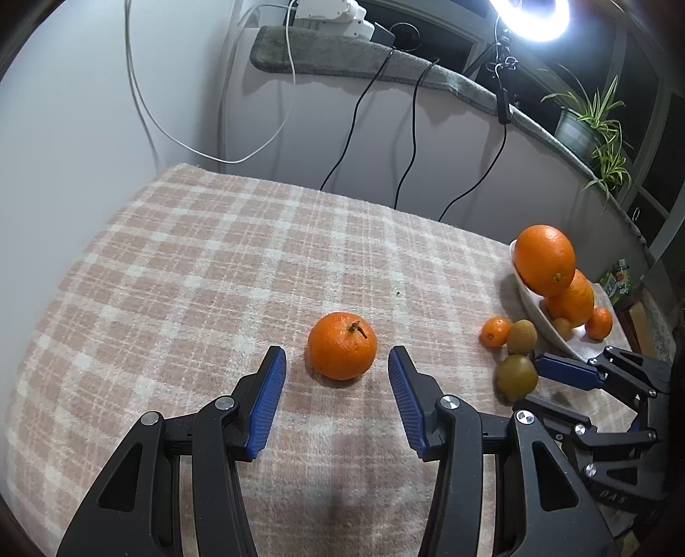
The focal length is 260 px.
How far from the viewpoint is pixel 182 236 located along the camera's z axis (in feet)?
0.599

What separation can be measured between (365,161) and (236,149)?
234mm

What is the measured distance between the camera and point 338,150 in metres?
0.412

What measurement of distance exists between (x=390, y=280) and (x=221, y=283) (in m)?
0.126

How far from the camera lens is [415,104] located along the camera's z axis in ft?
1.116

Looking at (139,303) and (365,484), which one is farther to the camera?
(139,303)

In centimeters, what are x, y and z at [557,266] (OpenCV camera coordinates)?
(18.4, -1.5, 16.3)

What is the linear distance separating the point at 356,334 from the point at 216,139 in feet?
1.446

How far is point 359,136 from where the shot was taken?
0.392 meters

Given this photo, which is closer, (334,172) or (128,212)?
(128,212)

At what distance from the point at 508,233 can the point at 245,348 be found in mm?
605

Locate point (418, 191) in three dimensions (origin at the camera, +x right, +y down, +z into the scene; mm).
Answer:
(153, -177, 463)

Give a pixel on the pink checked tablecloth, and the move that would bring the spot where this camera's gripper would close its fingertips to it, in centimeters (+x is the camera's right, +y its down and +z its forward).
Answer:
(213, 266), offset (-8.7, -4.8, 4.1)

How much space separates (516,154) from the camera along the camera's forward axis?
14.78 inches

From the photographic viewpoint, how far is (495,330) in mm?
174

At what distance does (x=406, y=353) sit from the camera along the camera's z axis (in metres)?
0.111

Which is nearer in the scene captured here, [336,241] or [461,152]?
[336,241]

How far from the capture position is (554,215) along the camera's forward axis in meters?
0.457

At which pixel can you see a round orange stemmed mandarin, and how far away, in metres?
(342, 351), 0.125 metres
